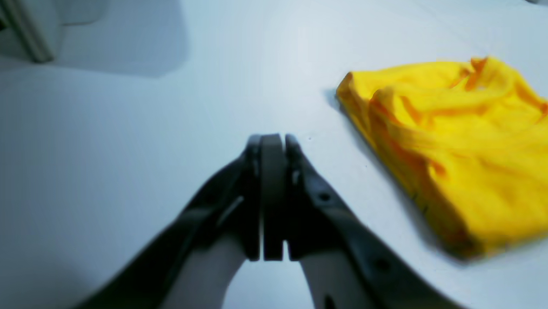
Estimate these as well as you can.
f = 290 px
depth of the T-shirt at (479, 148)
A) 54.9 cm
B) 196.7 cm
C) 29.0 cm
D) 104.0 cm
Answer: C
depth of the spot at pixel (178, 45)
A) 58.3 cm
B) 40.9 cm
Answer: B
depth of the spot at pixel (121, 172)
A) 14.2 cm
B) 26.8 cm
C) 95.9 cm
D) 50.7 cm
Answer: B
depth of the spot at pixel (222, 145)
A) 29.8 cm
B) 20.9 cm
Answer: A
